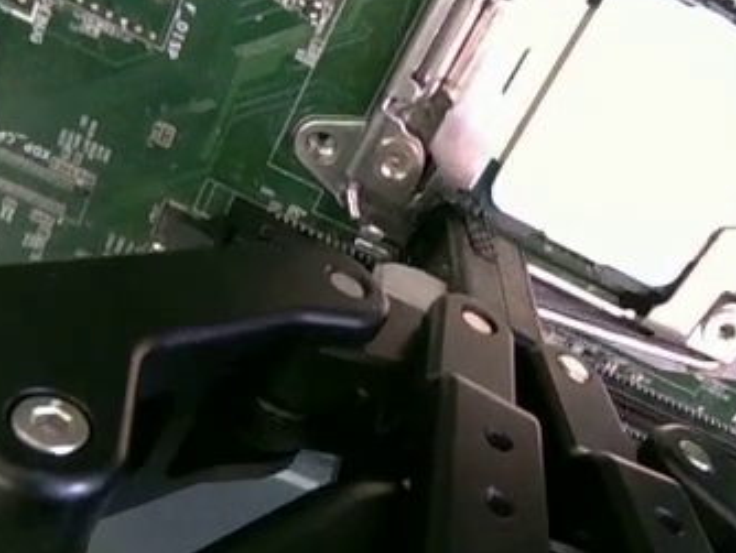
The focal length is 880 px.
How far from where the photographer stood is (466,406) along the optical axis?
9.5 cm

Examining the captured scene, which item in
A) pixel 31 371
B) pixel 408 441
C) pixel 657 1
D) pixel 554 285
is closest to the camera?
pixel 31 371

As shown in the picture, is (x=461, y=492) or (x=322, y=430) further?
(x=322, y=430)

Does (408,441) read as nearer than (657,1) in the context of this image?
Yes

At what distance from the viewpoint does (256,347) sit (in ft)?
0.335

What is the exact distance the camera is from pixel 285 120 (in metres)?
0.154

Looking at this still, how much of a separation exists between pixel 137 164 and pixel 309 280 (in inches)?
2.44

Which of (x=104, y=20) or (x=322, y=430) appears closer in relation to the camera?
(x=322, y=430)

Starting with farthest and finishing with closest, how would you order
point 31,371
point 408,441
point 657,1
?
point 657,1 → point 408,441 → point 31,371

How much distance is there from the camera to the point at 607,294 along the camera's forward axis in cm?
16.3

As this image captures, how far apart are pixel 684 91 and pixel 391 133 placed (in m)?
0.048

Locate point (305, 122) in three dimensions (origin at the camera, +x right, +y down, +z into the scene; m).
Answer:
(-0.011, -0.027, 0.153)

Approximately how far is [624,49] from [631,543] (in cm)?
8.2

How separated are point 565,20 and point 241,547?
0.098m

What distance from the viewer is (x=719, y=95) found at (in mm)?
140

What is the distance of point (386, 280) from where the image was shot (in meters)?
0.128

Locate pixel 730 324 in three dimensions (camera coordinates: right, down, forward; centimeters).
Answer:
(6.9, 0.9, 16.3)

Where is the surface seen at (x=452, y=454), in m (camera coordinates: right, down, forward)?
(0.009, 0.018, 0.086)

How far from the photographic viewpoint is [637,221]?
0.151 metres

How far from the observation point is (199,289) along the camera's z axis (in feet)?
0.332

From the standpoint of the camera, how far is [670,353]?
0.168 meters

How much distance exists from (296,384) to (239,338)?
1.3 cm

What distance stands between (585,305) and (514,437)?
0.241 ft
